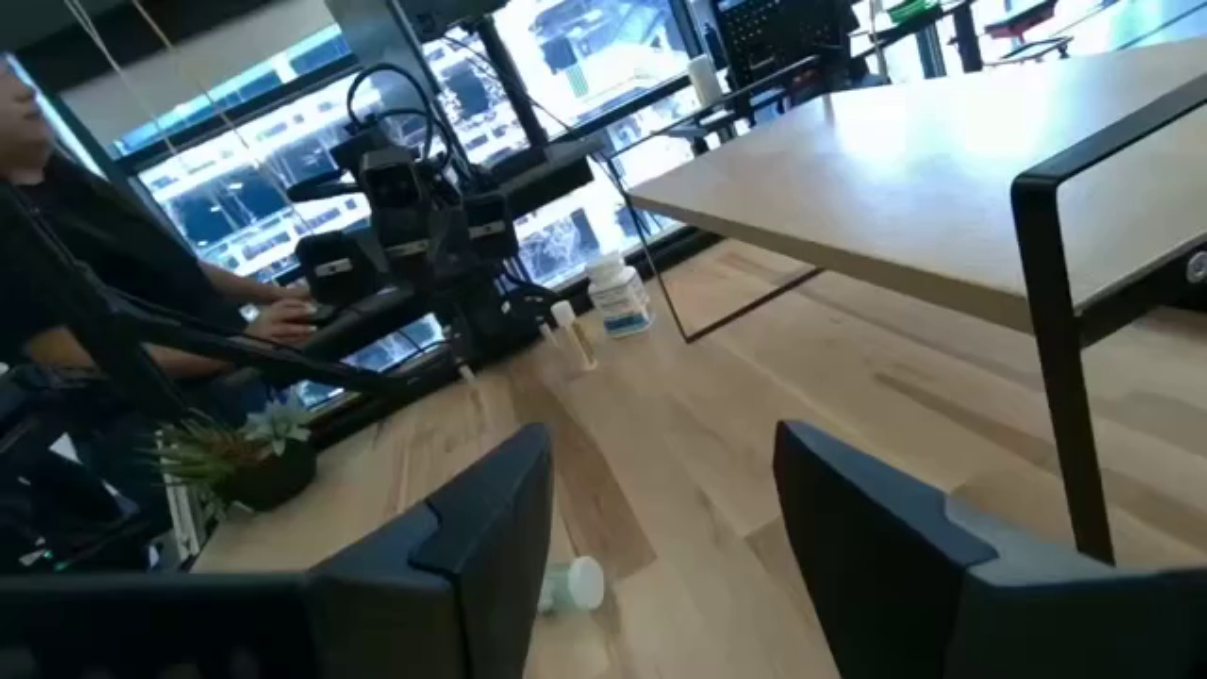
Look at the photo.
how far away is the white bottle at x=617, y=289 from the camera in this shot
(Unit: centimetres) 61.4 cm.
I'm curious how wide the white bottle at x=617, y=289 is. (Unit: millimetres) Best guess: 54 mm.
